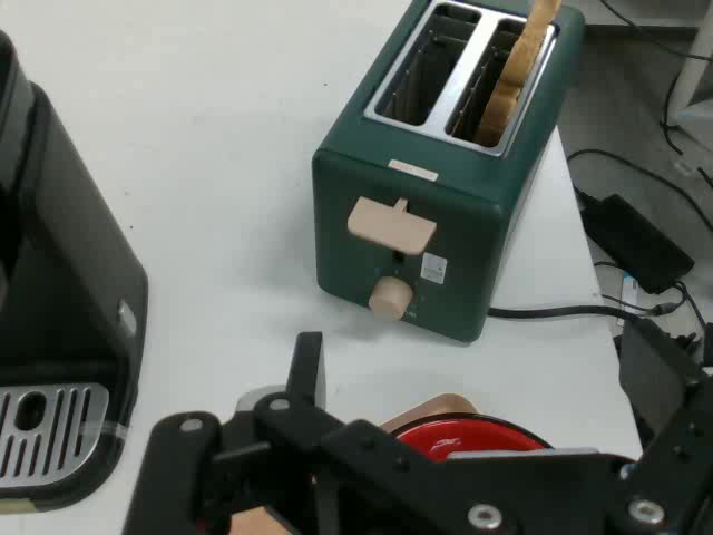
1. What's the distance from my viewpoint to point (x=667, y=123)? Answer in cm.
148
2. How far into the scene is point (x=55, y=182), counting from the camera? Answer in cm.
38
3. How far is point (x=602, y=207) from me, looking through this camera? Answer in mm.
1287
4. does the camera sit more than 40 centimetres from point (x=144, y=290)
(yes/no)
yes
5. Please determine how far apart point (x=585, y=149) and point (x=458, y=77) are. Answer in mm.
1072
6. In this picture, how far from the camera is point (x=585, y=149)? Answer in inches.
56
